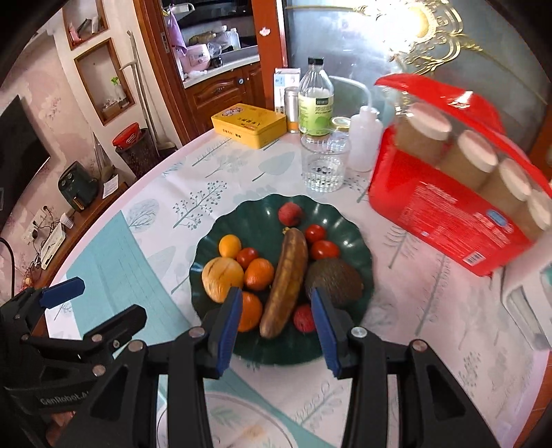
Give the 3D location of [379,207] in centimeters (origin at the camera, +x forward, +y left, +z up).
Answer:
(31.4, -16.7, 4.9)

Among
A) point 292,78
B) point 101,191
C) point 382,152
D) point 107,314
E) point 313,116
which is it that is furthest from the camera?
point 101,191

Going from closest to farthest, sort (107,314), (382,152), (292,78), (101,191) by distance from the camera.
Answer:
(382,152) → (107,314) → (292,78) → (101,191)

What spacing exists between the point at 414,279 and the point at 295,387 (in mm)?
221

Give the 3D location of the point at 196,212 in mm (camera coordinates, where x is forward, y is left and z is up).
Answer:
(356, 144, 45)

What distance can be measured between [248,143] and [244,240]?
0.850 ft

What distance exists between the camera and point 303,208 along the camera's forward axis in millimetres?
316

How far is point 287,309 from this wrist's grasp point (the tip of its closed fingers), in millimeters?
101

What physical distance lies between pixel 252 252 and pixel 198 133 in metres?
1.191

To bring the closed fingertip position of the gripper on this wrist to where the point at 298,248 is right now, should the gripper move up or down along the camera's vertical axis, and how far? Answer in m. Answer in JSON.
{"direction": "up", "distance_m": 0.023}

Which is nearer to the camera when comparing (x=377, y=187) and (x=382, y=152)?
(x=382, y=152)

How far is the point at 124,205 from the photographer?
397 millimetres

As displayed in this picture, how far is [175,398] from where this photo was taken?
43 millimetres

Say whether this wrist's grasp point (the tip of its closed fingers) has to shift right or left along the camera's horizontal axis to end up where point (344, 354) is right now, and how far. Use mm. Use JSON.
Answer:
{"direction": "right", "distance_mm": 25}

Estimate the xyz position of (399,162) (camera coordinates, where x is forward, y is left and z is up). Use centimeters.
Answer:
(21.4, -14.9, 9.1)

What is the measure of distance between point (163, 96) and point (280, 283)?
1.216 metres

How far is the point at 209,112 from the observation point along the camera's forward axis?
3.793 ft

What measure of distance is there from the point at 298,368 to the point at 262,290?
0.354 ft

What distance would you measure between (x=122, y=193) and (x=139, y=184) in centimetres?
95.7

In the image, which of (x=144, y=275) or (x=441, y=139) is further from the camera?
(x=144, y=275)

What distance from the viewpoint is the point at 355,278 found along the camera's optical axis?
22.0 centimetres

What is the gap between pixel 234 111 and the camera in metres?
0.473

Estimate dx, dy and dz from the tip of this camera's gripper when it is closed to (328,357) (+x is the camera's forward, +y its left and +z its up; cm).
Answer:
(-5.3, -2.0, -1.4)

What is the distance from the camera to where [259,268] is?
0.803ft

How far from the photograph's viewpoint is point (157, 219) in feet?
1.178

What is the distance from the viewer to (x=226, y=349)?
0.075m

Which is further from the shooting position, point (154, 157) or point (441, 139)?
point (154, 157)
